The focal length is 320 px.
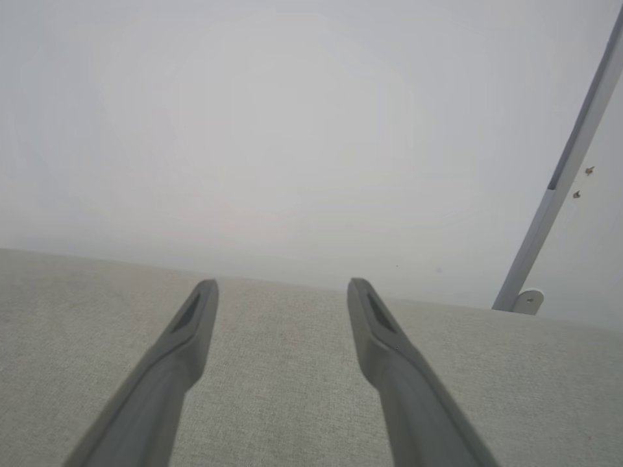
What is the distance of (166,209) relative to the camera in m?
0.530

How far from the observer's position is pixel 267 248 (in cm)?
54.8

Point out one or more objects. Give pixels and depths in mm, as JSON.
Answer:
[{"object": "slanted metal rail", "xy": [574, 155], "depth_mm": 484}]

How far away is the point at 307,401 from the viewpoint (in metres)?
0.258

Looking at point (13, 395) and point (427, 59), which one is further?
point (427, 59)

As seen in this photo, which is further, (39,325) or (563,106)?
(563,106)

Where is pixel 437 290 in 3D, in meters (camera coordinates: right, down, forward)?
(0.208, 0.094, 0.558)

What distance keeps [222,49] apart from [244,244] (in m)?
0.298

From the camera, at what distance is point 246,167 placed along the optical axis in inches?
19.01

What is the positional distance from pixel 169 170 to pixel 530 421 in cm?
52.6

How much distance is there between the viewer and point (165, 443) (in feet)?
0.208

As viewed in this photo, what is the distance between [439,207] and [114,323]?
0.448 meters

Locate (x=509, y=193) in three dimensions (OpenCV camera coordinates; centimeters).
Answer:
(27.5, -5.6, 47.3)

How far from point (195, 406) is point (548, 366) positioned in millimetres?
323

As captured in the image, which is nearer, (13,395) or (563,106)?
(13,395)

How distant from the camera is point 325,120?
0.442m

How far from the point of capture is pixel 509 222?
49.5cm

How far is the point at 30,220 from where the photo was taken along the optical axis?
567 millimetres
